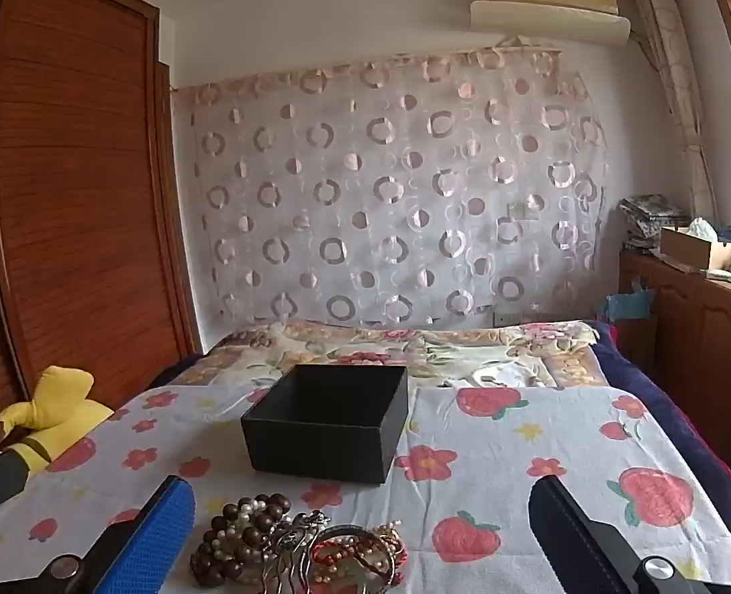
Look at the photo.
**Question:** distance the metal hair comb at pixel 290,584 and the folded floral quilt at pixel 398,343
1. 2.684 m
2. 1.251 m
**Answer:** 2

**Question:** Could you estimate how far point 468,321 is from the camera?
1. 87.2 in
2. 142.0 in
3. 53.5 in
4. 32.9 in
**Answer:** 1

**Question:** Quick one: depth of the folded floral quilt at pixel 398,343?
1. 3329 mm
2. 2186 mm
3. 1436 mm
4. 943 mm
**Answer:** 3

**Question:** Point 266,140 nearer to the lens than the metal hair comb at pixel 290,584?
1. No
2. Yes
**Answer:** 1

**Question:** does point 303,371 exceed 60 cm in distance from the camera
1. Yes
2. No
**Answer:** 2

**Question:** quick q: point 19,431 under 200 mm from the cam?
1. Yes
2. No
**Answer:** 2

